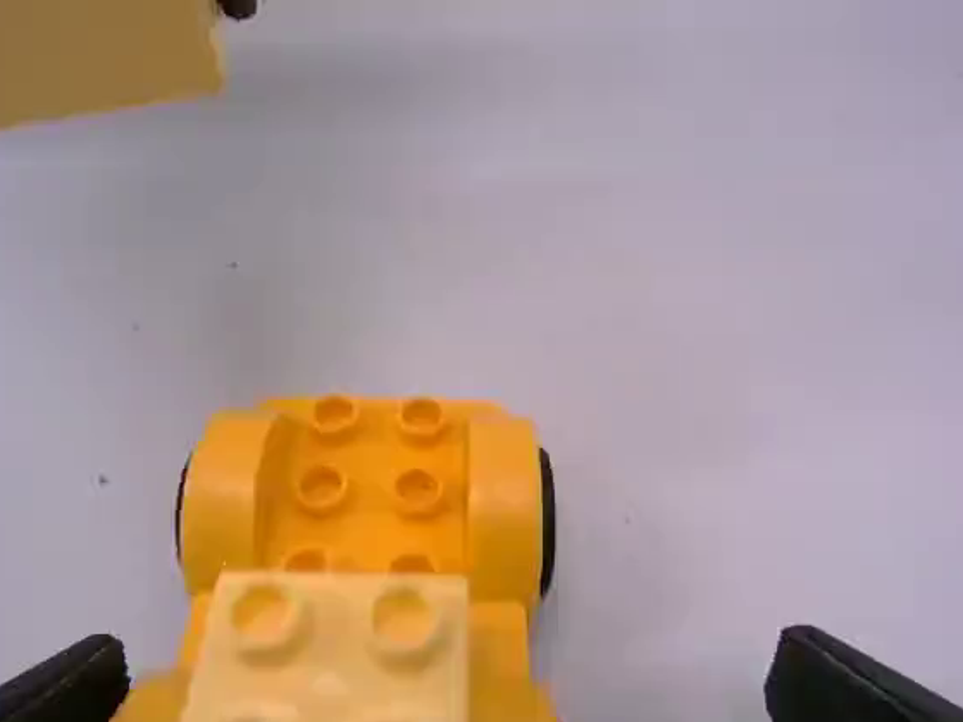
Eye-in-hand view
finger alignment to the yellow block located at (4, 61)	left: 49 millimeters / up: 76 millimeters
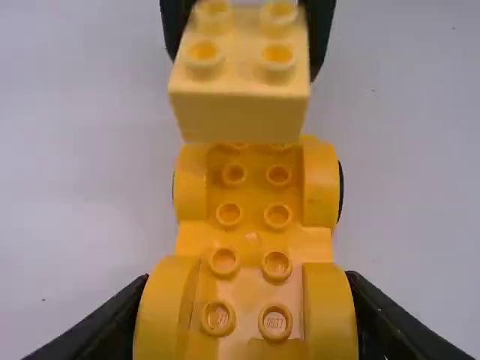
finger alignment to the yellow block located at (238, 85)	left: 2 millimeters / up: 63 millimeters
